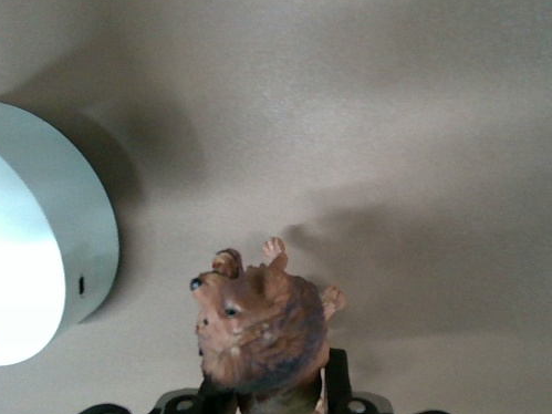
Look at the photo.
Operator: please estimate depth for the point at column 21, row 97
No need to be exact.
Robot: Approximately 0.20 metres.
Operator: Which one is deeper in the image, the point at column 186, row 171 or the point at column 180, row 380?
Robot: The point at column 180, row 380.
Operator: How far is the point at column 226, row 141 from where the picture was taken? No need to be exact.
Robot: Approximately 0.18 metres.
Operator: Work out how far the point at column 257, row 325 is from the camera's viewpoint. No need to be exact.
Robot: Approximately 0.10 metres.
